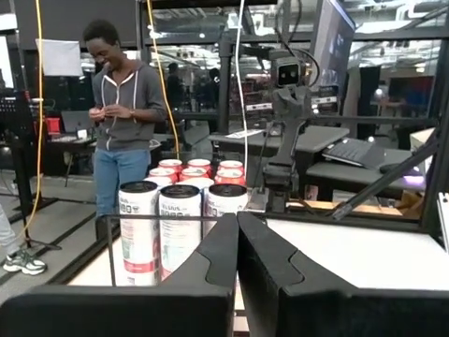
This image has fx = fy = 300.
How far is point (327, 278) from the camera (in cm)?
6.1
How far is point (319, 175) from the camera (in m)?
1.03
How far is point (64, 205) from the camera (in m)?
3.21
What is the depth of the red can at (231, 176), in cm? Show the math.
Actual span ≈ 5.6 cm
Edge pixels: (216, 175), (244, 178)
Span in the image = sqrt((244 - 216)^2 + (178 - 175)^2) = 28 px
Distance = focal length * actual span / span in the image = 300 * 5.6 / 28 = 60.0 cm
